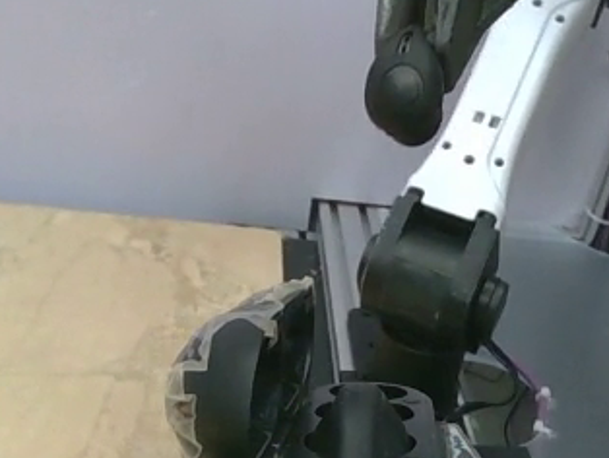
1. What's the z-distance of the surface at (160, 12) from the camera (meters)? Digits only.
0.683
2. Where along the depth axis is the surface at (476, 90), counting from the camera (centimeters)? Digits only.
47.6
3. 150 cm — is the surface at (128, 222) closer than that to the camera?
Yes
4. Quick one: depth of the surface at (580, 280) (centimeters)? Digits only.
70.5
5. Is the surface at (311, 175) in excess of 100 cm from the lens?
No
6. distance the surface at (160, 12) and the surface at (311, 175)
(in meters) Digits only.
0.198
